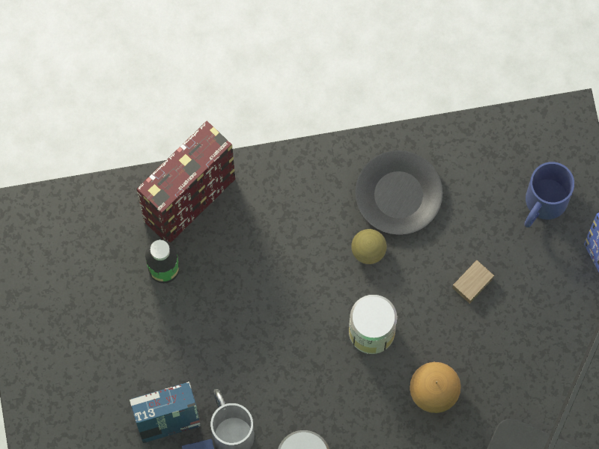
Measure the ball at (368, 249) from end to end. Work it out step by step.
True span: about 5.5 cm
Edges: (368, 229), (368, 263)
Apparent span = 263 - 229 = 34 px
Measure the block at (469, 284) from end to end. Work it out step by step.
True span: about 5.9 cm
Edges: (460, 294), (485, 268)
Apparent span = sqrt((485 - 460)^2 + (294 - 268)^2) = 36 px
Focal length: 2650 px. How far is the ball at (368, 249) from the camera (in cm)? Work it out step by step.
Depth = focal length * true span / apparent span = 2650 * 5.5 / 34 = 428.7 cm
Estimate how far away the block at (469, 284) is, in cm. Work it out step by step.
Depth = focal length * true span / apparent span = 2650 * 5.9 / 36 = 434.3 cm
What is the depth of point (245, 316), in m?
4.258
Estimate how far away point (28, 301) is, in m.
4.265
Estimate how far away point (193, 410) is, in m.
4.071
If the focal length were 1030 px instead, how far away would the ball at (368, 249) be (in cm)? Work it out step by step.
Depth = focal length * true span / apparent span = 1030 * 5.5 / 34 = 166.6 cm
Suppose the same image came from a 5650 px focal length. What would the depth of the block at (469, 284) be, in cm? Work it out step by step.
Depth = focal length * true span / apparent span = 5650 * 5.9 / 36 = 926.0 cm
